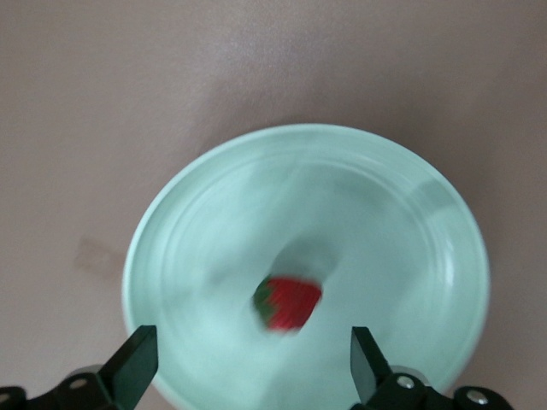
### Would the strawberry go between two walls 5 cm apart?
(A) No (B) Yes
B

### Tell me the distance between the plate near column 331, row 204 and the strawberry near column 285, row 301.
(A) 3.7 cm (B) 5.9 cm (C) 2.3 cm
B

